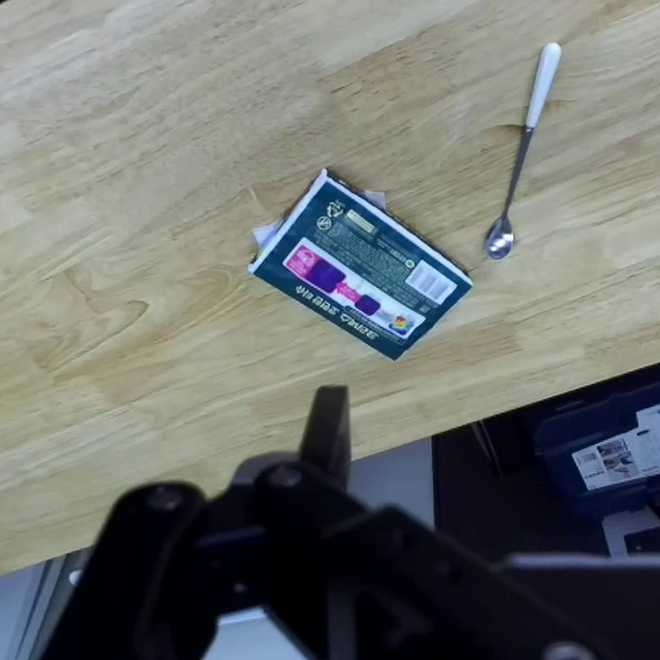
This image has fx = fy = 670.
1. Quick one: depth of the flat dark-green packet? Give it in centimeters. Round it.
57 centimetres.
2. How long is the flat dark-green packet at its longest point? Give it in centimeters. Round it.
16 centimetres.
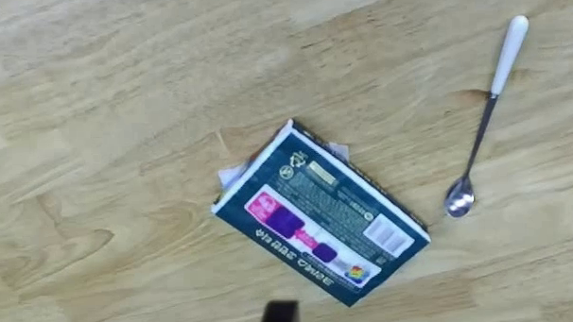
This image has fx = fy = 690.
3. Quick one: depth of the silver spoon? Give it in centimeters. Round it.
55 centimetres.
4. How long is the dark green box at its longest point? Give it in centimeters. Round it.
16 centimetres.
